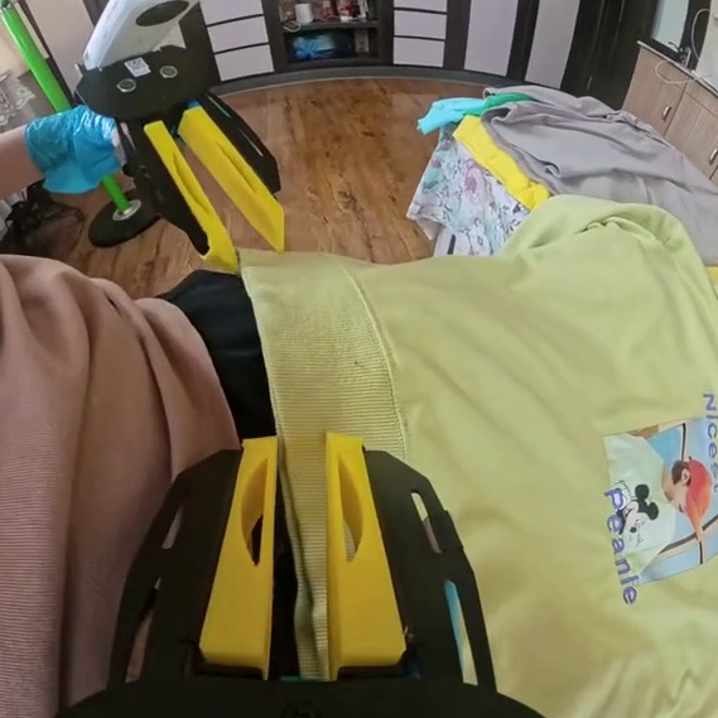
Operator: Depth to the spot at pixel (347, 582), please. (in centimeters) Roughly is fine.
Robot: about 6 centimetres
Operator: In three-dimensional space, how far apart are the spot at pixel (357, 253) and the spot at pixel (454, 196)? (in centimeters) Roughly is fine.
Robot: about 53 centimetres
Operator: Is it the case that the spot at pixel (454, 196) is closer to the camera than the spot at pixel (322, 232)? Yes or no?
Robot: yes
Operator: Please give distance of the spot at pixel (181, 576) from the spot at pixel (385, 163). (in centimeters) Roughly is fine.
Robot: about 187 centimetres
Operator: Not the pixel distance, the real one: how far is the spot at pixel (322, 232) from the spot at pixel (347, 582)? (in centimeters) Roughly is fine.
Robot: about 138 centimetres
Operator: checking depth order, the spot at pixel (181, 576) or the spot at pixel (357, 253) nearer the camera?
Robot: the spot at pixel (181, 576)
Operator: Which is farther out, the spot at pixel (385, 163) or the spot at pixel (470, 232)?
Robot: the spot at pixel (385, 163)
